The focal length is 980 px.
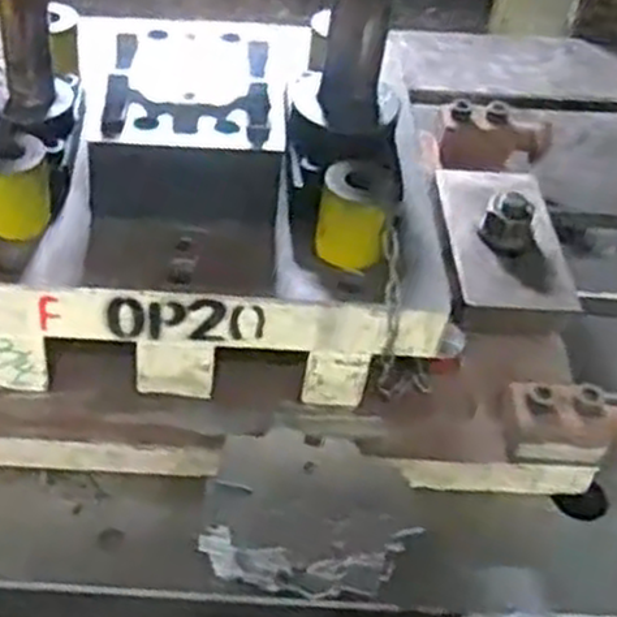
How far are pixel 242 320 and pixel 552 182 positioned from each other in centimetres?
45.4

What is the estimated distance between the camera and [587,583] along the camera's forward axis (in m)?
0.64

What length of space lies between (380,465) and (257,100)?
0.815 feet

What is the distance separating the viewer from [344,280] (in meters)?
0.62

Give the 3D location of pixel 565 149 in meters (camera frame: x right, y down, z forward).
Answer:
(0.249, -0.156, 0.999)

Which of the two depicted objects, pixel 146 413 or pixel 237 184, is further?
pixel 237 184

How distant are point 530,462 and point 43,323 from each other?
324 millimetres

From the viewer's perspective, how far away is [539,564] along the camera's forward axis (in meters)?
0.65

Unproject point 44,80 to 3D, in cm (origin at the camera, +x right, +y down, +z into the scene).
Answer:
(-17.7, -15.4, 64.4)

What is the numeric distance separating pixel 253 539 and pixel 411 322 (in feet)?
0.54

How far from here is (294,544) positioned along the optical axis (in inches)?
22.95

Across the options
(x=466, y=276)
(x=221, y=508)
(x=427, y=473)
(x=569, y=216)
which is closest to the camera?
(x=221, y=508)

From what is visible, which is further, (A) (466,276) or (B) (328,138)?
(A) (466,276)

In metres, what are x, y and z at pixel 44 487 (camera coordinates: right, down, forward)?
(-0.172, 0.117, 0.628)

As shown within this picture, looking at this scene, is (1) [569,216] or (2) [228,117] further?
(1) [569,216]

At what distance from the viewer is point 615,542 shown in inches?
26.14

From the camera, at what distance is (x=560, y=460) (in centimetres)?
65.4

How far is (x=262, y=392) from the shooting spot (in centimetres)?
66.9

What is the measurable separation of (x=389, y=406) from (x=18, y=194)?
28.7 centimetres

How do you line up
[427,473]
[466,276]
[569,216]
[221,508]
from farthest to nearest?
[569,216]
[466,276]
[427,473]
[221,508]

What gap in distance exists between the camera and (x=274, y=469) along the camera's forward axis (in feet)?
1.98

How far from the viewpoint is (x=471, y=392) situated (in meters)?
0.70

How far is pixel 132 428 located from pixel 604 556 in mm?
312
